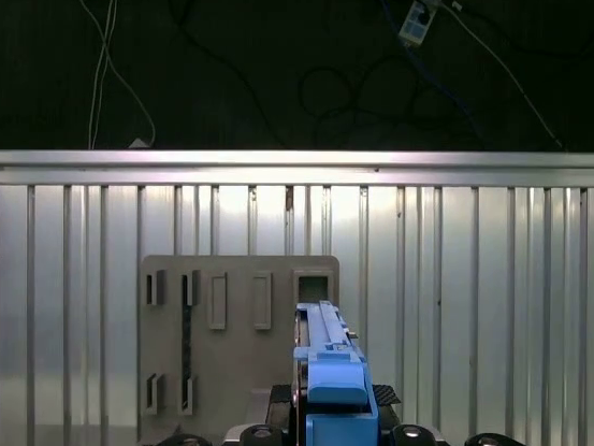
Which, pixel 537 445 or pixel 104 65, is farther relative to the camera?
pixel 104 65

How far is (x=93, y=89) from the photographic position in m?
1.33

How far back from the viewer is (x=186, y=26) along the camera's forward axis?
4.331 feet

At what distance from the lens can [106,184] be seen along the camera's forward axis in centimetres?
46.4

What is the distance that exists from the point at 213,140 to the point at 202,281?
931mm

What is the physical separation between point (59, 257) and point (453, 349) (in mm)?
437

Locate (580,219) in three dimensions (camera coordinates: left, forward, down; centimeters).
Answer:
(-31.1, 46.0, -0.4)

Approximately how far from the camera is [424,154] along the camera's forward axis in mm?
459

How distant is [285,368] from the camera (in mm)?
443

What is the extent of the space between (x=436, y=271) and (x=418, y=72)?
3.290ft

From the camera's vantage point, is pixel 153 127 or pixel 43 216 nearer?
pixel 43 216

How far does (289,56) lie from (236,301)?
1.04m

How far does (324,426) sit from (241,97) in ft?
4.19

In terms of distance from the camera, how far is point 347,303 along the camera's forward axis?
454 millimetres

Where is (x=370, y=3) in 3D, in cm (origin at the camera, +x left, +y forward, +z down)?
(-22.0, 130.1, -66.0)

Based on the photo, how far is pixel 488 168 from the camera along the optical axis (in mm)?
458

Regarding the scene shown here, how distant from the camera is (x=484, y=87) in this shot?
1296 millimetres

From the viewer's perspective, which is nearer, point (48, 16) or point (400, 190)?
point (400, 190)

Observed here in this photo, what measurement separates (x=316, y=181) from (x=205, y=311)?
0.593ft

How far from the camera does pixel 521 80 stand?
129.7 centimetres

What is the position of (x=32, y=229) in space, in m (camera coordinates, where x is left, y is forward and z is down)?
(0.288, 0.463, 0.007)
